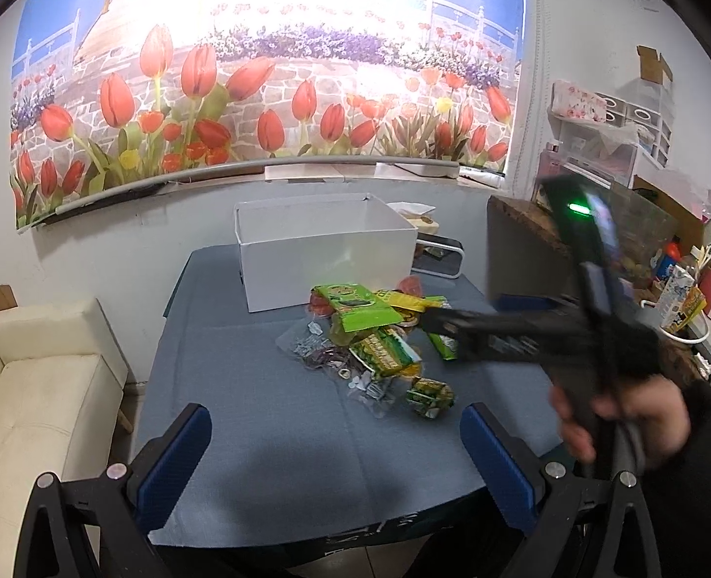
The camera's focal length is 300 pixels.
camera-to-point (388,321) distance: 374mm
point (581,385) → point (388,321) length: 268mm
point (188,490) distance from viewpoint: 219mm
